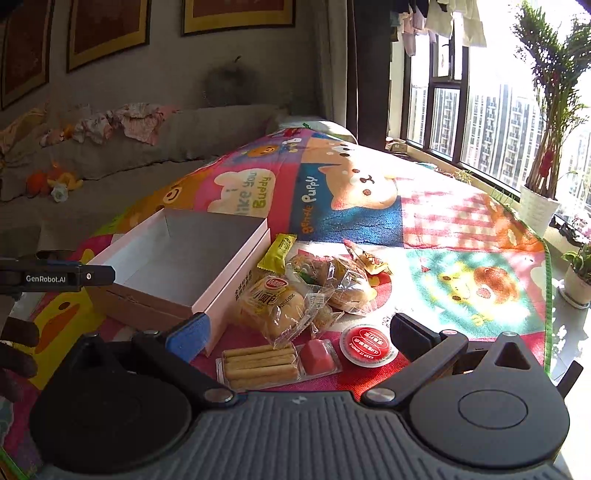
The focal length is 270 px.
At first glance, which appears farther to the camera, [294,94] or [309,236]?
[294,94]

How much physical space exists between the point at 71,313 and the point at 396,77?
14.368ft

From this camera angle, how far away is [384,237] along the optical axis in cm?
45.4

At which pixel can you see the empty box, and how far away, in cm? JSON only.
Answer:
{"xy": [177, 259], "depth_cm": 40.7}

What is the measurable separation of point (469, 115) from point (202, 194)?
298.1 cm

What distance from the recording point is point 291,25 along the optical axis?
1.232m

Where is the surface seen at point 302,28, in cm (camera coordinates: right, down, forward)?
(1.6, -131.7, 125.0)

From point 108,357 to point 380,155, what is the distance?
2.144 ft

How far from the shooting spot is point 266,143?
0.703 m

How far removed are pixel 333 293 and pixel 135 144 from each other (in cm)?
149.1

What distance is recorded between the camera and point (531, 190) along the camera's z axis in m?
1.287

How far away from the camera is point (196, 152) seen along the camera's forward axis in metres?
1.338

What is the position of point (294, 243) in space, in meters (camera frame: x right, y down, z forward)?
(-0.008, -0.011, 0.458)

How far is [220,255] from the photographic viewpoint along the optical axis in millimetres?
404

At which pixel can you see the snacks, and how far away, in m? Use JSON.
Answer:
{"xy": [281, 307], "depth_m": 0.259}

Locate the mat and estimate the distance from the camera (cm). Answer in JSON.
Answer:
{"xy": [462, 236], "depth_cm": 44.0}

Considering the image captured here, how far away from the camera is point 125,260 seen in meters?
0.336

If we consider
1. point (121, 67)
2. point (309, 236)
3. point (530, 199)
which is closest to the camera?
point (309, 236)

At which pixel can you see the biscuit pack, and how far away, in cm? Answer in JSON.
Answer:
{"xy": [260, 364], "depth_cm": 23.2}

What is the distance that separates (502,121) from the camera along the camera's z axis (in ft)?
6.084

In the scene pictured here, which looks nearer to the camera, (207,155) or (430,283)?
(430,283)
